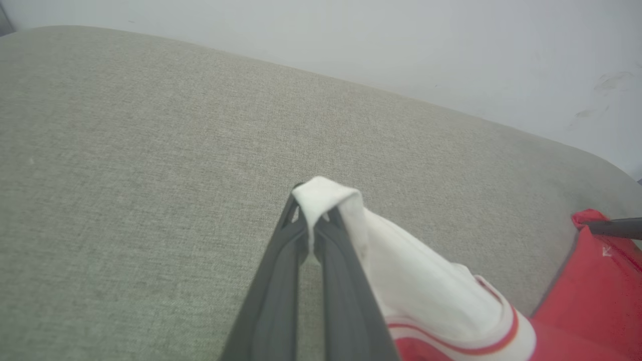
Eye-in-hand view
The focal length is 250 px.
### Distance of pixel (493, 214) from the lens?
22.4 centimetres

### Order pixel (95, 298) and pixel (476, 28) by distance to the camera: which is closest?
pixel (95, 298)

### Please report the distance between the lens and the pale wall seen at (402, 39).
50.5 centimetres

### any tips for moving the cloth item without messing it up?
Keep a firm pinch on the fabric and lift it slowly so it doesn't slip or bunch up.

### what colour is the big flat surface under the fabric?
grey

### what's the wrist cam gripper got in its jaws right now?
the white part of a piece of fabric

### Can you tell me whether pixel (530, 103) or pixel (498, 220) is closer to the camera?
pixel (498, 220)

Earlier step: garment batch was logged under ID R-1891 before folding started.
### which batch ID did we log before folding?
The batch was logged as R-1891.

